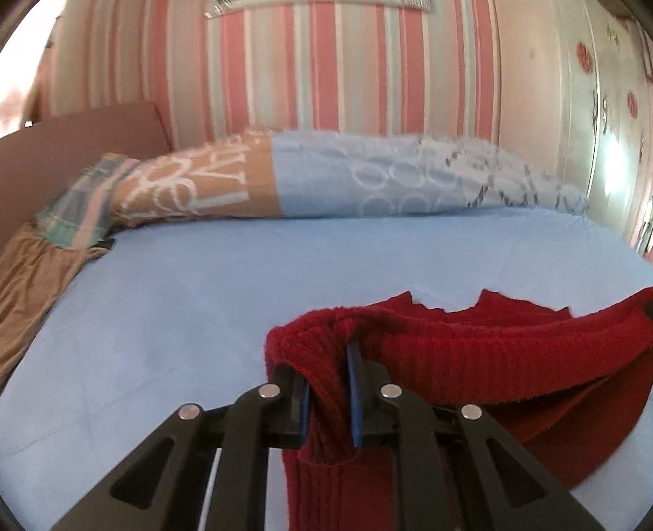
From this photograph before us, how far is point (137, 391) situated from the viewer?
244 millimetres

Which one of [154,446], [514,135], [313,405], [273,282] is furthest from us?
[514,135]

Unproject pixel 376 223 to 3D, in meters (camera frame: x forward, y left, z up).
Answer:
(0.622, -0.119, 0.100)

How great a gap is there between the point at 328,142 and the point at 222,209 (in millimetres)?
351

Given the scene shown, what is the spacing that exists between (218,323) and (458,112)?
1752 mm

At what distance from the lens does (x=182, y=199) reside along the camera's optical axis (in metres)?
0.618

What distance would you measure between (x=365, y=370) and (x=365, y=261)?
1.324ft

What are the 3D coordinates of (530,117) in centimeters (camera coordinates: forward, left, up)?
(101.2, -119.0, 87.3)

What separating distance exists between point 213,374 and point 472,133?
186.4 centimetres

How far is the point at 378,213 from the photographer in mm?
647

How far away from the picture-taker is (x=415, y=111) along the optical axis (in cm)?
134.4

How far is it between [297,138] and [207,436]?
781mm

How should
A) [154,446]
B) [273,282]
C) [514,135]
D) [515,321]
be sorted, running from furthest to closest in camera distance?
[514,135] → [273,282] → [515,321] → [154,446]

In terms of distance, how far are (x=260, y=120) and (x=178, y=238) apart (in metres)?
1.096

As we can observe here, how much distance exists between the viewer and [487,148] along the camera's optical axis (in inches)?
34.71

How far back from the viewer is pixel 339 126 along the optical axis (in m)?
1.406

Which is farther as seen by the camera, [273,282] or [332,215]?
[332,215]

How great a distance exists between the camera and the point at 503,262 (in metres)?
0.463

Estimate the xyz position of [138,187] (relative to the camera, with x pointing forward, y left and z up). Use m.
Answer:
(0.620, 0.562, 0.235)

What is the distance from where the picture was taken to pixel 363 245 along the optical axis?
53.4 cm

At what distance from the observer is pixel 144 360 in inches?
11.34

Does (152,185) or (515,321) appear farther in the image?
(152,185)

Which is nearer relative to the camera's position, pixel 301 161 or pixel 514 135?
pixel 301 161
